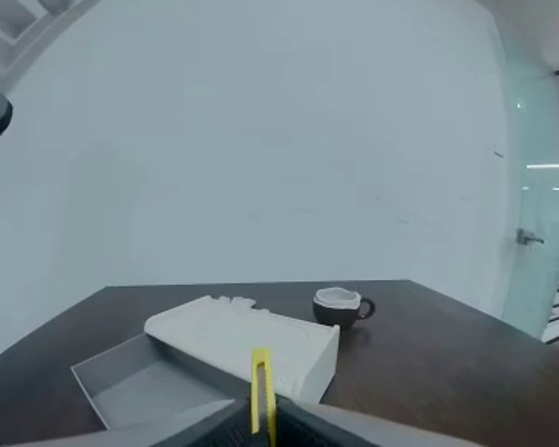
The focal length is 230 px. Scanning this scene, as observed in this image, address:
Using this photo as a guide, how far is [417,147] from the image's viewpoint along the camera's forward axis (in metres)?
0.96

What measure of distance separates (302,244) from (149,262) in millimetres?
579

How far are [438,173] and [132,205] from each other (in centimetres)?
127.8

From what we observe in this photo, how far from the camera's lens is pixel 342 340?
421mm

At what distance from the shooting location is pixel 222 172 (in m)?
0.82

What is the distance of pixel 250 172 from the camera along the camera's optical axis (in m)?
0.84

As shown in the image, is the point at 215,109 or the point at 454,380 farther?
the point at 215,109

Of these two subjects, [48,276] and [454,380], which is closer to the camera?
[454,380]

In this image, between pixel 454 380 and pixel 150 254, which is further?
pixel 150 254

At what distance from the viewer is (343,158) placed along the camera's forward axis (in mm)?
900

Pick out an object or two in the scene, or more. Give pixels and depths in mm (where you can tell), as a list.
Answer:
- lid [245,339]: 284 mm
- tray [135,385]: 241 mm
- cup [337,302]
- yellow utility knife [259,385]

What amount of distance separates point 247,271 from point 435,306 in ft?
2.13

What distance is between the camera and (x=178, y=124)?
0.79 m

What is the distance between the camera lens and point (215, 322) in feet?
1.06

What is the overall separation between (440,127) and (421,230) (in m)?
0.50

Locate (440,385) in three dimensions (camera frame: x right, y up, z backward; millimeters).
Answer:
(264, -237, -270)

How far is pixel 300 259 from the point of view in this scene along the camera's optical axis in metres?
0.87

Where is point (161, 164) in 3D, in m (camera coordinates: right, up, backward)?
(-0.411, 0.224, -0.782)
